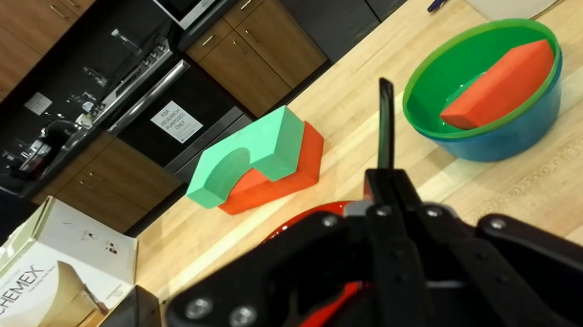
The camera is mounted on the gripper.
The actual length of the orange block at 503,87 is close to 8.2 cm.
The green arch block at 271,140 lies at roughly 40.3 cm from the camera.
